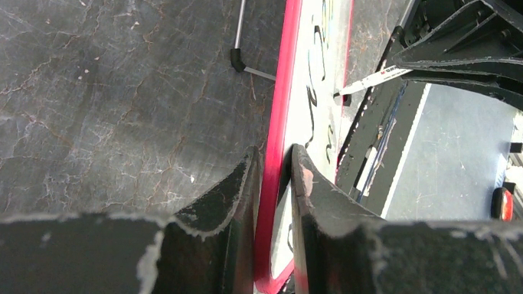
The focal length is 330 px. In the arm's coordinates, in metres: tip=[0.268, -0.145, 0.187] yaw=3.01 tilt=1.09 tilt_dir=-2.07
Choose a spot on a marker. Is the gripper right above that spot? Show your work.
Marker: at (393, 72)
Where the gripper would land: (159, 147)
Offset right in the image ≈ 0.157 m
Offset up in the image ≈ 0.063 m
Image right, in the arm's axes = (cos(yaw), sin(yaw)) = (cos(3.01), sin(3.01)) = (-0.991, 0.131)
Image up, in the arm's axes = (-sin(yaw), cos(yaw)) = (-0.131, -0.991)
Move = offset right × image right + offset up × image up = 0.157 × (-0.991, 0.131) + 0.063 × (-0.131, -0.991) = (-0.164, -0.042) m
New position = tip + move = (0.268, -0.145) + (-0.164, -0.042) = (0.104, -0.187) m
Length of the move = √((-0.164)² + (-0.042)²) = 0.169 m
Lined up (within 0.02 m)? 0.169 ≥ 0.02, so no
